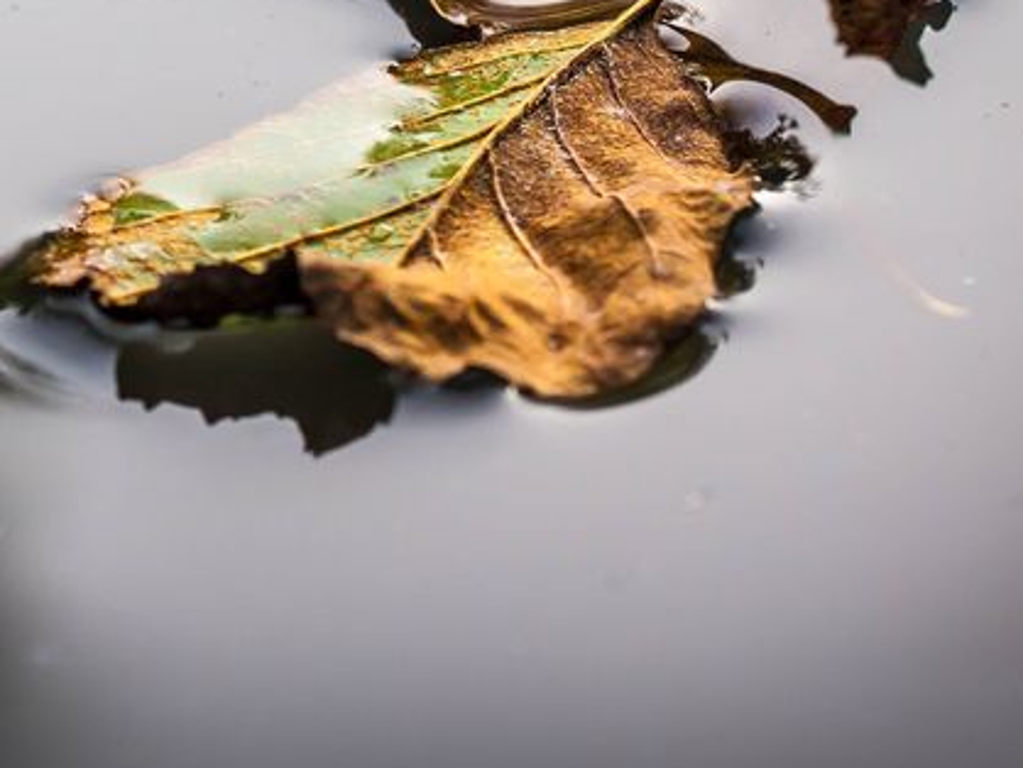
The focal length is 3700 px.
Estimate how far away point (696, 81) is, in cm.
37.7
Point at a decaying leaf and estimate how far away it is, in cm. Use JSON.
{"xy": [453, 204], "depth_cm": 36.2}
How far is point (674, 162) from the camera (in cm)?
36.6
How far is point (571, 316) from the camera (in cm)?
35.3
